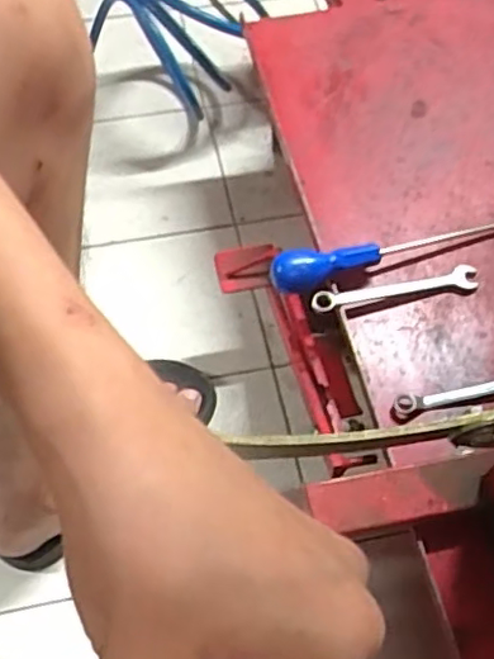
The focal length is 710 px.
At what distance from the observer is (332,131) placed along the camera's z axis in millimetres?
693

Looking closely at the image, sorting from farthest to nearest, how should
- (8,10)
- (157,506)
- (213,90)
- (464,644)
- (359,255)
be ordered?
(213,90), (359,255), (464,644), (8,10), (157,506)

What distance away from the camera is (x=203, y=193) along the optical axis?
2.896ft

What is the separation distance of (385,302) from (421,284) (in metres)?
0.04

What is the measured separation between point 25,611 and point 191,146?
57.4 cm

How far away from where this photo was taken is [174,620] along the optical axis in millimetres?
172

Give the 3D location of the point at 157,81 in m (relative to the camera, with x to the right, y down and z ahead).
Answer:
(-0.117, -0.324, 0.959)

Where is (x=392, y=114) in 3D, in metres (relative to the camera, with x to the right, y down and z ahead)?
(0.137, -0.202, 0.692)

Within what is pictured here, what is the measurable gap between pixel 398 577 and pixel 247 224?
1.414ft

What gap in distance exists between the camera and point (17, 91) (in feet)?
1.01

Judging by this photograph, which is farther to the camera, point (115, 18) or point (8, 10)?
point (115, 18)

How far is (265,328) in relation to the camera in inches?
31.14

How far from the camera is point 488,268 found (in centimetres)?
61.4

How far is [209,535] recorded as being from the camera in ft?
0.58

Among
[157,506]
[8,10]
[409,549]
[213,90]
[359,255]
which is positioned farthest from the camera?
[213,90]

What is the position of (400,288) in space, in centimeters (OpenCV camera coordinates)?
(12.9, -3.4, 60.3)

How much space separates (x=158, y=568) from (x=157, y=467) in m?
0.03

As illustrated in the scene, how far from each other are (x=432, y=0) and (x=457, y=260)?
324 millimetres

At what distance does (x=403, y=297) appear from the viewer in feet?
1.98

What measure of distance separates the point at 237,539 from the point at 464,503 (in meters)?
0.35

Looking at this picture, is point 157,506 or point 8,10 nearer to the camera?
point 157,506

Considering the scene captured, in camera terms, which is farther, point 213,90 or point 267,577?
point 213,90

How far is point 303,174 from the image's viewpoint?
26.48 inches
